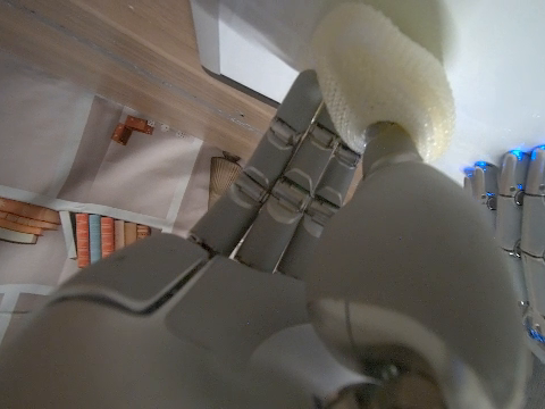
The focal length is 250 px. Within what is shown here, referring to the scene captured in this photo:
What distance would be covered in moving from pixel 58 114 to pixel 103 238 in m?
0.217

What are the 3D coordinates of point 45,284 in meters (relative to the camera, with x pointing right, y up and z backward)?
(-0.417, -0.140, -0.537)

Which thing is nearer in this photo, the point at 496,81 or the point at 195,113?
the point at 496,81

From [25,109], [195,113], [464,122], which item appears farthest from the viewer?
[25,109]

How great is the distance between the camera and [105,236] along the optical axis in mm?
559

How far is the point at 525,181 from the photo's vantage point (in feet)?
0.474

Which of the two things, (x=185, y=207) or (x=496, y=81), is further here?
(x=185, y=207)

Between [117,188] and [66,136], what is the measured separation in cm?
10.9

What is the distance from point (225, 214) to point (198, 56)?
6.97 inches

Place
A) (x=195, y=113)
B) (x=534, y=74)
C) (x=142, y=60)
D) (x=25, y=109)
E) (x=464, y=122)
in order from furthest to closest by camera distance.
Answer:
(x=25, y=109)
(x=195, y=113)
(x=142, y=60)
(x=464, y=122)
(x=534, y=74)

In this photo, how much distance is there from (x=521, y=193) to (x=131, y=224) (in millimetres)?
623

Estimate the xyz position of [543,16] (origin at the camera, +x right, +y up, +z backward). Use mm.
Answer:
(95, 61, -77)

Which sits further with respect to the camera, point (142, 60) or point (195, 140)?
point (195, 140)

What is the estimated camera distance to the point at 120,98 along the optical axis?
48.6cm

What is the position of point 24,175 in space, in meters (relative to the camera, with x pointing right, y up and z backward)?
(-0.419, 0.044, -0.505)

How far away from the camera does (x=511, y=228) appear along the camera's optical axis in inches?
5.97

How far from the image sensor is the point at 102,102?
0.530 metres

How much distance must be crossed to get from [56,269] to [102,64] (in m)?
0.395

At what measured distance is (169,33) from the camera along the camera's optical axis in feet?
0.669

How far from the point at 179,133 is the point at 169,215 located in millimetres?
165

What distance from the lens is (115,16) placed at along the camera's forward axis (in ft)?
0.693

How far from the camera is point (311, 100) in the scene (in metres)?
0.109

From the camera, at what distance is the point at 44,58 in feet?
1.343
